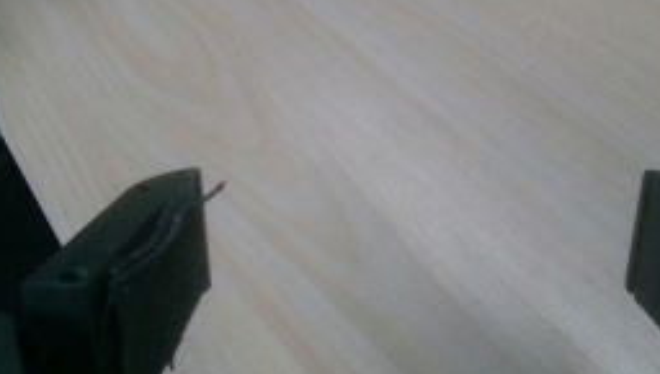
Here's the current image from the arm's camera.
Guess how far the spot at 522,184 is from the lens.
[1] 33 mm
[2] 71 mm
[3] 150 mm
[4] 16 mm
3
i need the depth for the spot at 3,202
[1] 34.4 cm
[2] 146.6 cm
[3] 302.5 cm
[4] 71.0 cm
1
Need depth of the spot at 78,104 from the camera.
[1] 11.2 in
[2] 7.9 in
2
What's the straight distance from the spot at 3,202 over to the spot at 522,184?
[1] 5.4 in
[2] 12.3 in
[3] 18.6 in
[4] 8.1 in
2
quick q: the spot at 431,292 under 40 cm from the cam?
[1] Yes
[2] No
1
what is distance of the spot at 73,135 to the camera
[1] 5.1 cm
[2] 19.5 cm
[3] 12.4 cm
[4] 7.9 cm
2
